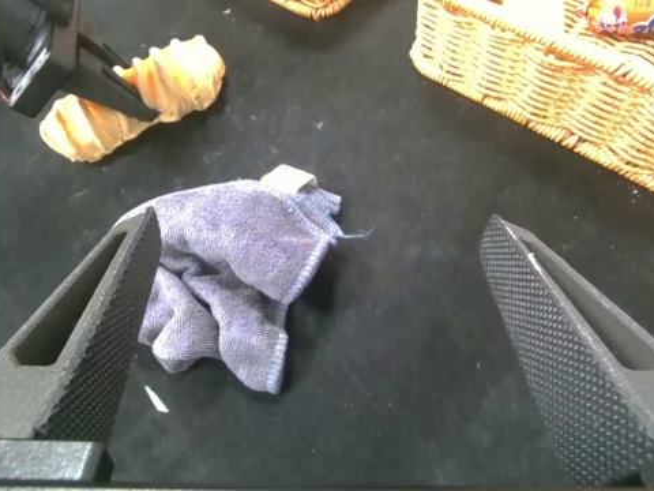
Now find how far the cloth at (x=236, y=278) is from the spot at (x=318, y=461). 4.1in.
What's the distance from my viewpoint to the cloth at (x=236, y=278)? 9.4in.
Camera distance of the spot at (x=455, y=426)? 8.8in.
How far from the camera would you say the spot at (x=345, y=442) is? 8.9in.
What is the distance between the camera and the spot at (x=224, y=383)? 9.7in.
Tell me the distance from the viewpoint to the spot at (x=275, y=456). 9.0in.
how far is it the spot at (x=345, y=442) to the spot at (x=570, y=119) 8.5in.
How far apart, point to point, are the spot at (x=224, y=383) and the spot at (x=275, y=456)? 1.9in.
